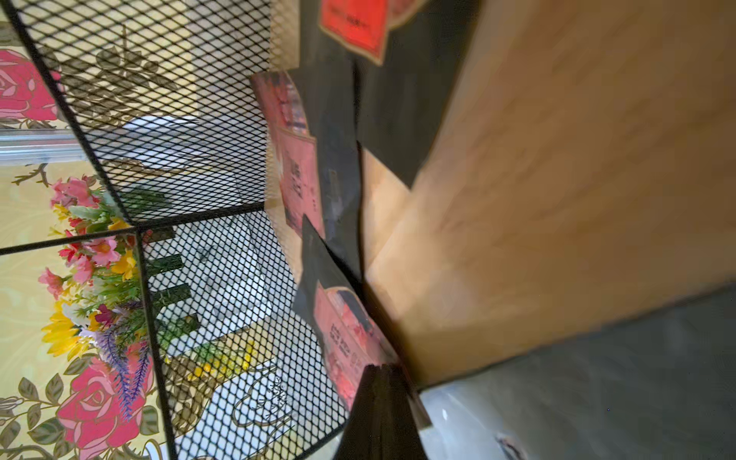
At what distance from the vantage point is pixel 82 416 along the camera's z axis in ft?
1.251

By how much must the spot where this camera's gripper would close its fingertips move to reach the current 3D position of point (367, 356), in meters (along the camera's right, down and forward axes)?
(-0.004, -0.002, 0.012)

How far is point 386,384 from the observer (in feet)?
0.264

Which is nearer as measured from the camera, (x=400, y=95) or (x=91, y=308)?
(x=400, y=95)

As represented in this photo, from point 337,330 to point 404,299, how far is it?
48 millimetres

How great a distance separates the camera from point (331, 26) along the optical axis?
7.1 cm

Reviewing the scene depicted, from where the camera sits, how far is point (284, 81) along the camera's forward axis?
10.4 cm

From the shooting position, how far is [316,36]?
0.258ft

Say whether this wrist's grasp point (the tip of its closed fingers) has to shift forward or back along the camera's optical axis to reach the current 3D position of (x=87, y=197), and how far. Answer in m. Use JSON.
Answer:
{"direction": "forward", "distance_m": 0.193}

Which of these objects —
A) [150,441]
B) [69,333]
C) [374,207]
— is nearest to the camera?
[374,207]

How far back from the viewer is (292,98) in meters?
0.101

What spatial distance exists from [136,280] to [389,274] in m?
0.343

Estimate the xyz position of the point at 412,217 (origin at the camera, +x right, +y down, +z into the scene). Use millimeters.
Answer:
(11, -4, 76)

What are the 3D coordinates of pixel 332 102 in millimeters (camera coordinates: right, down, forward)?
(-13, -38, 81)

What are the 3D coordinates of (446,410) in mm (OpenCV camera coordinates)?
(29, 68, 105)

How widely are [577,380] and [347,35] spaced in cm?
9.8

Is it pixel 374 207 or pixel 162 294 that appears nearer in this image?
pixel 374 207

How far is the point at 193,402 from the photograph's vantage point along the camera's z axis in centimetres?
43.7

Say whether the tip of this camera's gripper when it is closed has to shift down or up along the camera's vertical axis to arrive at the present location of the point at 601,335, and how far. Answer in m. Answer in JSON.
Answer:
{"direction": "up", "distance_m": 0.030}

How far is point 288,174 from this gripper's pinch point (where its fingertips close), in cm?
9.3

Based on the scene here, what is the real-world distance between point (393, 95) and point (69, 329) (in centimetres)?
47.0

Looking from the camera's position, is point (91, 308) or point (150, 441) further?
point (150, 441)

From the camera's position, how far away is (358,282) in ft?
0.354

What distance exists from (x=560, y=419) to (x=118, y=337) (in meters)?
0.373

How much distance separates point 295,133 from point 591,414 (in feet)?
0.408

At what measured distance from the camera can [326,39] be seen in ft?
0.245

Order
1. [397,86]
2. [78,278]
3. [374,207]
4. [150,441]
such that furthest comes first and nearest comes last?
1. [150,441]
2. [78,278]
3. [374,207]
4. [397,86]
